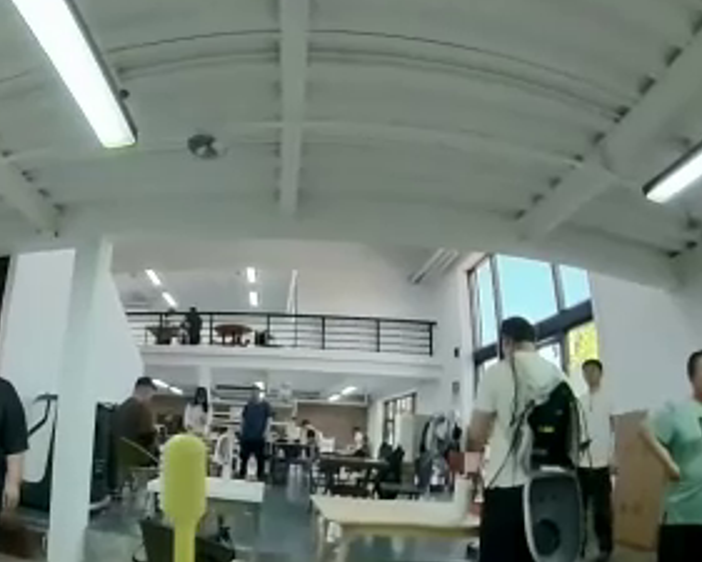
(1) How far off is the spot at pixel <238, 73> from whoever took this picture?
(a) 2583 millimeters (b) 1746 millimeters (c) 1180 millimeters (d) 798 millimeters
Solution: (b) 1746 millimeters
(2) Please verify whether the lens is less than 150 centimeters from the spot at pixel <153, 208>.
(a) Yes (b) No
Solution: (b) No
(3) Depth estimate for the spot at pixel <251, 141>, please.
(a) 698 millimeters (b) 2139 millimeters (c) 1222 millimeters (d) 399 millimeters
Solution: (b) 2139 millimeters
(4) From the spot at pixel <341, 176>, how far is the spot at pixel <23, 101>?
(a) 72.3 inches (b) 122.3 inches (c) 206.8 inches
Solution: (a) 72.3 inches
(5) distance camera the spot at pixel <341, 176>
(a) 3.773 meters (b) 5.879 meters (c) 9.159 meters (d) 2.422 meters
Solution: (d) 2.422 meters
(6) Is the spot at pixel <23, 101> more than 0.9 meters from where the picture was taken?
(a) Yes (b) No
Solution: (a) Yes
